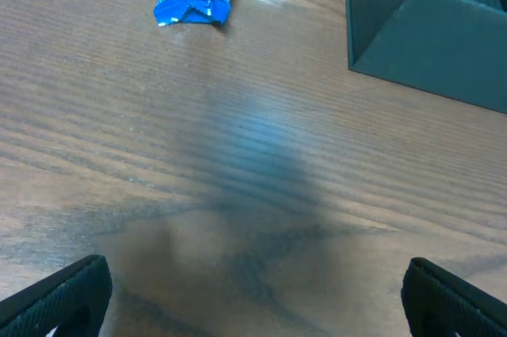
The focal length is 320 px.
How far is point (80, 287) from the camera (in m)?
0.081
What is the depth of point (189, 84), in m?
0.213
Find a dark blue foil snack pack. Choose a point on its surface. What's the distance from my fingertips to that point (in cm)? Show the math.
Where the fingertips would meet: pixel (250, 273), depth ≈ 9.5 cm
Dark blue foil snack pack: pixel (191, 2), depth ≈ 22.9 cm
Forward = object depth - fingertip depth = 22.9 - 9.5 = 13.4 cm
Right of the fingertips ≈ -4.4 cm
Down from the fingertips ≈ -14.8 cm
Total distance = √(forward² + right² + down²) = √(13.4² + (-4.4)² + (-14.8)²) = 20.4 cm
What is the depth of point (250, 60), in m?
0.235
